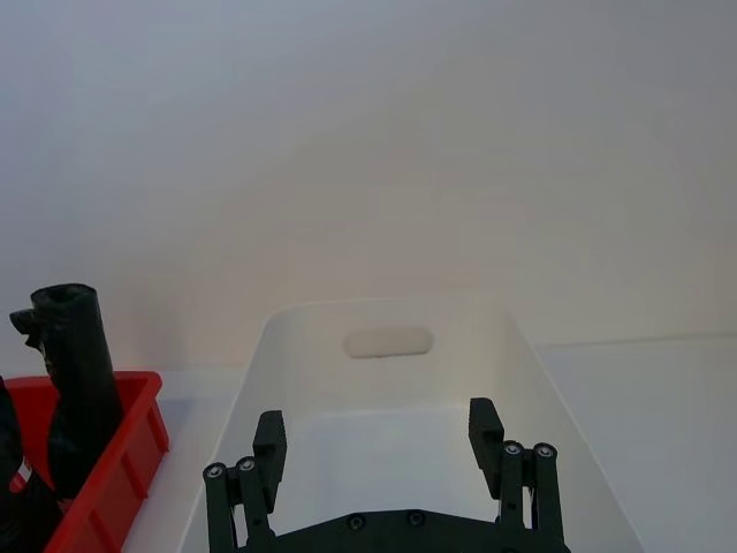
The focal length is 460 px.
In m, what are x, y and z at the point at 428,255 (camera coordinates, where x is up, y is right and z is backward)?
(0.021, 0.057, -0.422)

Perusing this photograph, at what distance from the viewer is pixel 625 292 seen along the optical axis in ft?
1.421

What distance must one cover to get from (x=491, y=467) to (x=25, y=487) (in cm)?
28.1

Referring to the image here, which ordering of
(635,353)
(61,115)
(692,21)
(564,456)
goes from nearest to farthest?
(564,456)
(692,21)
(61,115)
(635,353)

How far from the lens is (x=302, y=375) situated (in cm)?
39.0

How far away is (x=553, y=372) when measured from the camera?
16.59 inches

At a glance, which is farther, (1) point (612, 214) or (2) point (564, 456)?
(1) point (612, 214)

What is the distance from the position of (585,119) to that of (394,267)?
20.1 cm

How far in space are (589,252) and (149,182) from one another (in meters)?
0.400

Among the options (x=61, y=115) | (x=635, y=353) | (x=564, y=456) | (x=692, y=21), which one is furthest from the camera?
(x=635, y=353)

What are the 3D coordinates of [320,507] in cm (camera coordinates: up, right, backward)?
(-16.5, -3.4, -32.3)

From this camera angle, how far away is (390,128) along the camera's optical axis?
366 millimetres

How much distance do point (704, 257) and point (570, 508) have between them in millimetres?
303

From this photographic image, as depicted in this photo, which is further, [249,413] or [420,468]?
[420,468]

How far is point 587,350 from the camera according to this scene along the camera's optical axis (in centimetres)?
44.2

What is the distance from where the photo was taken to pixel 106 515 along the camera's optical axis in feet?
0.977

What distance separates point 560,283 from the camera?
43.2 cm

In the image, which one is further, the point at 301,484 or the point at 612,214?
the point at 612,214

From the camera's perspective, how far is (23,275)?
0.444 m

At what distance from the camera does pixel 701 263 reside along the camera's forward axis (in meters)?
0.415

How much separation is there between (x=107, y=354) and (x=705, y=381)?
490 millimetres

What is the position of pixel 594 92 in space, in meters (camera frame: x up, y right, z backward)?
(0.143, 0.176, -0.348)

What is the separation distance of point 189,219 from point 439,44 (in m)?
0.258
